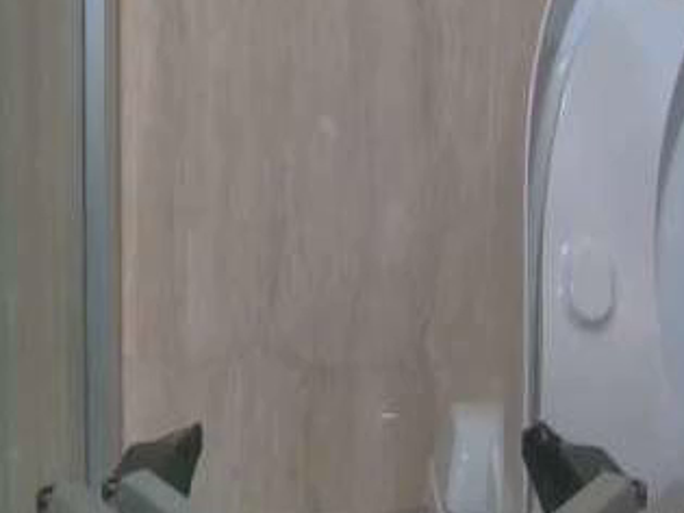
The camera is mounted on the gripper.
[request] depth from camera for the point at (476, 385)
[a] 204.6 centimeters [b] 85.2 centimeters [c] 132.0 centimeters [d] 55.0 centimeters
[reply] [b] 85.2 centimeters
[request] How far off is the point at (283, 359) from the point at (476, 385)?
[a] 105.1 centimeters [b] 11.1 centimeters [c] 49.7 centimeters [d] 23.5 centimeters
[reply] [d] 23.5 centimeters
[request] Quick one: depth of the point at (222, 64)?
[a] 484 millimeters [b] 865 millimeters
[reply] [b] 865 millimeters
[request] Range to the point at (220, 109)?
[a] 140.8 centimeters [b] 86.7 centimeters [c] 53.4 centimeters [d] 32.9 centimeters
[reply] [b] 86.7 centimeters
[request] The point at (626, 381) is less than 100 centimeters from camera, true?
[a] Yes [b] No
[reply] [a] Yes
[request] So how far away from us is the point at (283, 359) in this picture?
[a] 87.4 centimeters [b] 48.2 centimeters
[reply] [a] 87.4 centimeters
